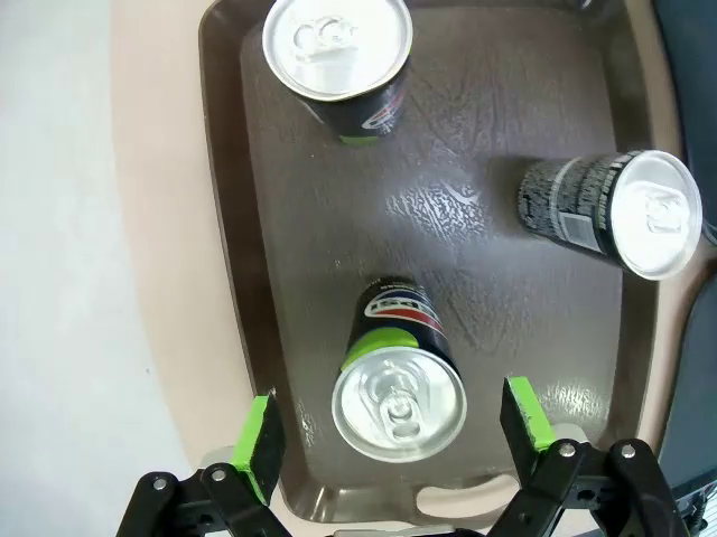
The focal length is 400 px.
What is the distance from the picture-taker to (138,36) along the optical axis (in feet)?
0.72

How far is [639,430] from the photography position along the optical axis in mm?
267

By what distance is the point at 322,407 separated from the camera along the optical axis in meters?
0.29

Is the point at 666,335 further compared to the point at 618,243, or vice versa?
the point at 666,335

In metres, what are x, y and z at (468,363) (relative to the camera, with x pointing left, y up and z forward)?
(-0.072, -0.052, 0.276)

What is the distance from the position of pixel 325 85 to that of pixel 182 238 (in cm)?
17.8

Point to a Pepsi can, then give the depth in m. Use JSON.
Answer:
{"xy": [398, 392], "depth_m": 0.152}

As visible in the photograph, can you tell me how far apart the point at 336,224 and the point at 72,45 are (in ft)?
0.88

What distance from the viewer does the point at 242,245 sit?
0.797 ft

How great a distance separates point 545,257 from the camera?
0.26 metres

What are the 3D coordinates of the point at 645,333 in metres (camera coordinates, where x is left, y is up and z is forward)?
(-0.209, -0.034, 0.251)

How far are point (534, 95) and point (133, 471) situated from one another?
18.15 inches

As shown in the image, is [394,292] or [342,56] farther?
[394,292]

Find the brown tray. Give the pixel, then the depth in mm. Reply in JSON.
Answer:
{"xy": [448, 214], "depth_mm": 249}

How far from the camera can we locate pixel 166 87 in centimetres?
23.1

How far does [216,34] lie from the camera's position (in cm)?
20.8

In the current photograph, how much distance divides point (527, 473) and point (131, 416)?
1.069 ft

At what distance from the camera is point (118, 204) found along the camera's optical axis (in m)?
0.25
